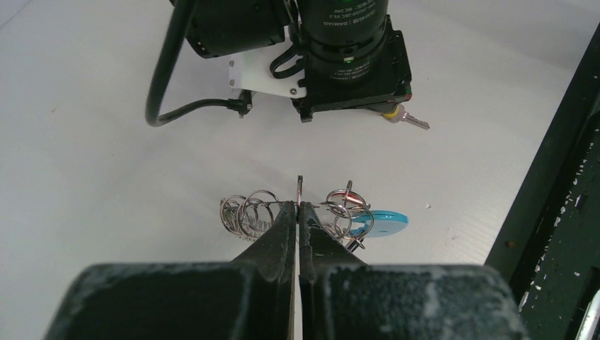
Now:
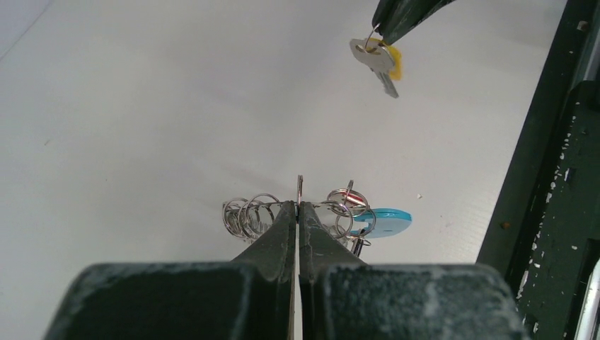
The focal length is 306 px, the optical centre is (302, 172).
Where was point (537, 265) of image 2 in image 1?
[538, 288]
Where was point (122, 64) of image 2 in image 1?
[138, 38]
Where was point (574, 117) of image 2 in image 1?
[591, 144]
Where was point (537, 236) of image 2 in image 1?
[541, 258]
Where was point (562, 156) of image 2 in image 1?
[575, 182]
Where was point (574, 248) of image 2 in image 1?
[576, 274]
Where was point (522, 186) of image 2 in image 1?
[531, 207]
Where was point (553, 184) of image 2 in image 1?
[563, 209]
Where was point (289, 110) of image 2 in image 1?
hidden
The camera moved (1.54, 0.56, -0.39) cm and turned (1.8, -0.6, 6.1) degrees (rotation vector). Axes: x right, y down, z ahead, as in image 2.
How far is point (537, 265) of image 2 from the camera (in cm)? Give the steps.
In image 1: (538, 288)
Lens distortion: small
Corrected for the turn = (538, 288) rotated by (-1.8, 0.6, -6.1) degrees = (558, 274)
Disparity in x = 558 - 537 = 21 px
Pixels from centre = 558 - 302 = 256 px
Depth = (focal length * move right - pixels from centre * move ahead) / disparity = (306 * 1.54 - 256 * (-0.39)) / 21 = (471.24 - (-99.84)) / 21 = 571.08 / 21 = 27.2 cm
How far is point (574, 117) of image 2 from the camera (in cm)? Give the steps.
In image 1: (591, 144)
Lens distortion: small
Corrected for the turn = (591, 144) rotated by (-1.8, 0.6, -6.1) degrees = (592, 123)
Disparity in x = 592 - 574 = 18 px
Pixels from centre = 592 - 302 = 290 px
Depth = (focal length * move right - pixels from centre * move ahead) / disparity = (306 * 1.54 - 290 * (-0.39)) / 18 = (471.24 - (-113.1)) / 18 = 584.34 / 18 = 32.5 cm
